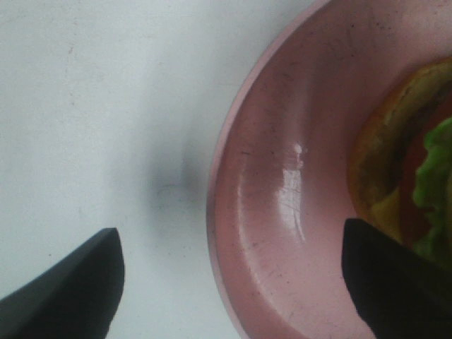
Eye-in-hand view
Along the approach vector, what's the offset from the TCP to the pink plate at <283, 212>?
3.6 cm.
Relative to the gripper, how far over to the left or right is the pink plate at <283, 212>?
Right by 2.6 cm.
